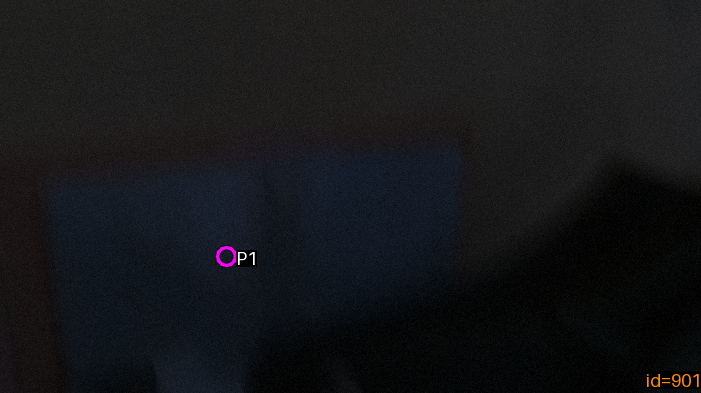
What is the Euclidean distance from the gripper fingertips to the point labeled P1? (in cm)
3.7 cm
